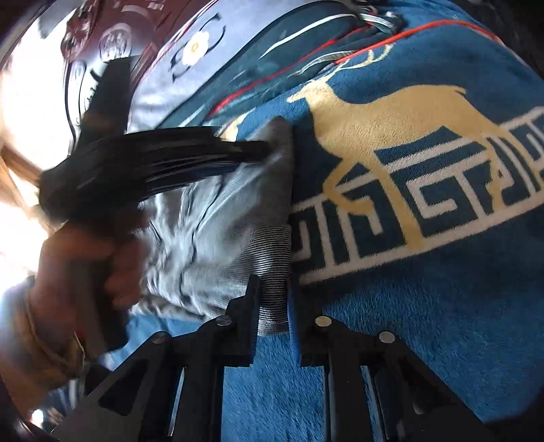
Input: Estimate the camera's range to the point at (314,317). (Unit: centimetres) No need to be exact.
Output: about 8 cm
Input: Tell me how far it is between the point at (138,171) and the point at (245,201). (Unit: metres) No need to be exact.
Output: about 0.08 m
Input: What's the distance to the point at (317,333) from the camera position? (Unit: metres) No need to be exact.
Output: about 0.07 m
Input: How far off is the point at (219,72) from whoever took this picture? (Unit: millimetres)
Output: about 286 mm
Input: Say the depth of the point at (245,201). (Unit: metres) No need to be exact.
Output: about 0.15 m
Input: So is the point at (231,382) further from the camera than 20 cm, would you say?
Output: nope
